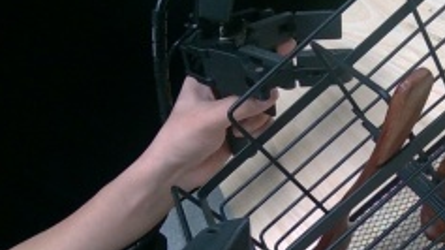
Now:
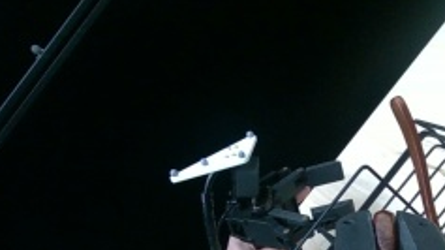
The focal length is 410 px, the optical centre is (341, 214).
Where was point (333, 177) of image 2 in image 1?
[327, 34]
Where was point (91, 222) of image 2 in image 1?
[19, 74]
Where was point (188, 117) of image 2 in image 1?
out of view
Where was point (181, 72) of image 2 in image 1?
out of view
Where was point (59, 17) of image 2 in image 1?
out of view
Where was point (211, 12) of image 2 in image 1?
out of view
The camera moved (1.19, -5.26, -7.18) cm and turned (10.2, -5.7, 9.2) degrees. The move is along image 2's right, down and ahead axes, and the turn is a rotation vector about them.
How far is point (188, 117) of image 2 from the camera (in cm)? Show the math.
In image 1: out of view, so can't triangulate
Depth ≈ 101.3 cm
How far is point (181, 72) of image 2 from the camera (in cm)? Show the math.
In image 1: out of view, so can't triangulate
Depth ≈ 95.6 cm
